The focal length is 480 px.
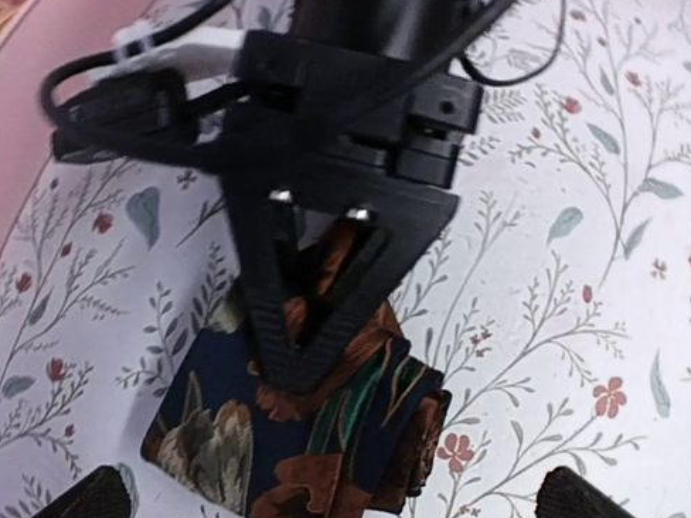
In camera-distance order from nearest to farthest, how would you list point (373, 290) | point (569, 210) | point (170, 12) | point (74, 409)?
point (373, 290)
point (74, 409)
point (569, 210)
point (170, 12)

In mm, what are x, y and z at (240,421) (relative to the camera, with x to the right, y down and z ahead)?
(-34, 52, 146)

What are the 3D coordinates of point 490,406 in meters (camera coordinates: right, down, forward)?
(0.060, 0.061, 0.188)

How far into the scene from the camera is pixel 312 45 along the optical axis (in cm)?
11.0

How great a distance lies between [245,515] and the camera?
0.14 m

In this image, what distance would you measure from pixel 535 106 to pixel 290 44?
0.571 feet

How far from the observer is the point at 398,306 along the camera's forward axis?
0.20 metres

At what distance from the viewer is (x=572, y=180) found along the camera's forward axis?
221mm

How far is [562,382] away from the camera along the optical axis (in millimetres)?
189

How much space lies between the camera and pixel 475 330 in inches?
7.85

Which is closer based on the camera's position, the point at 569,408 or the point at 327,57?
the point at 327,57

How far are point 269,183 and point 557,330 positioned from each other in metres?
0.14

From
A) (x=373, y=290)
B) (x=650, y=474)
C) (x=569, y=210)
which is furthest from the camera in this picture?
(x=569, y=210)

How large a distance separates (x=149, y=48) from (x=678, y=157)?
0.27m

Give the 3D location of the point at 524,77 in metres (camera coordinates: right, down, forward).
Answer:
(0.100, -0.101, 0.244)

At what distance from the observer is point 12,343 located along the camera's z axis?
0.671 feet

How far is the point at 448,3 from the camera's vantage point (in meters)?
0.13

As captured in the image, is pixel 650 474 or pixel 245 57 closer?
pixel 245 57

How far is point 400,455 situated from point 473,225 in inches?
4.52

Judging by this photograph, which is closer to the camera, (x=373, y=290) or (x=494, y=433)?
(x=373, y=290)

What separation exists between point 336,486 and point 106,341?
0.431ft

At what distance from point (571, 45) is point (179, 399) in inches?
11.03

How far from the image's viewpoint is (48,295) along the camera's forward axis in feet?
0.70
